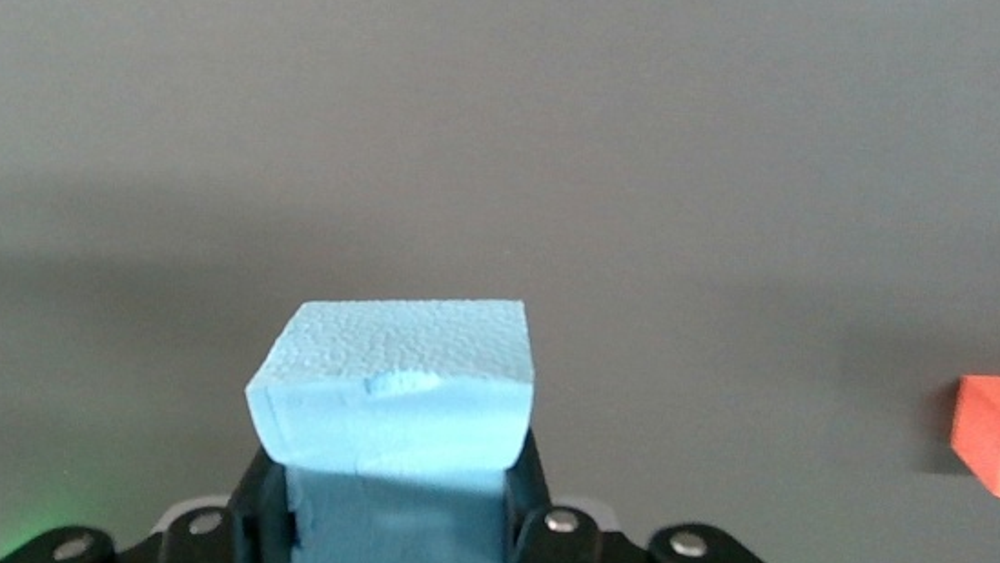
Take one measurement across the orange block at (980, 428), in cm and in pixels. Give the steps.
Real span: about 7.3 cm
Edges: (980, 376), (980, 480)
Span in pixels = 480 - 376 = 104 px
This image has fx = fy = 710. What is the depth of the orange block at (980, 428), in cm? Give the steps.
Depth = focal length * real span / span in pixels = 710 * 7.3 / 104 = 49.8 cm
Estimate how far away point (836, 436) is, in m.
0.548
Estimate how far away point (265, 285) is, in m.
0.601
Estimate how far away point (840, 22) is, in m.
0.470
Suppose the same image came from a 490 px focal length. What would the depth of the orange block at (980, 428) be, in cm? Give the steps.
Depth = focal length * real span / span in pixels = 490 * 7.3 / 104 = 34.4 cm
